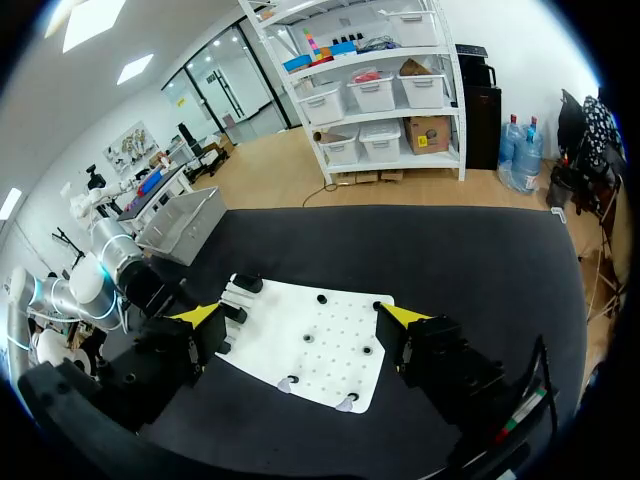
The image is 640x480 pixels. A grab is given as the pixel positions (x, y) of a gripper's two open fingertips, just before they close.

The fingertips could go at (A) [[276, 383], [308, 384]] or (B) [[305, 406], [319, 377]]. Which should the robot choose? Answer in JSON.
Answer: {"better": "A", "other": "misses"}

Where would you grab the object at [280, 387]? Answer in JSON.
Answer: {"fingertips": [[289, 401], [294, 366]]}

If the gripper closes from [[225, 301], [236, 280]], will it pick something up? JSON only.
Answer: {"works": false, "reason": "slips"}

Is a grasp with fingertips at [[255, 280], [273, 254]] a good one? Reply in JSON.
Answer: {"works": false, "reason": "finger_hits_object"}

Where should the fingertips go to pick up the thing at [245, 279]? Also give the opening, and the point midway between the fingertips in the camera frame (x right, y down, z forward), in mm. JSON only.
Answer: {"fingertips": [[245, 297], [255, 274]], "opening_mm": 46, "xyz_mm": [-100, 91, 353]}

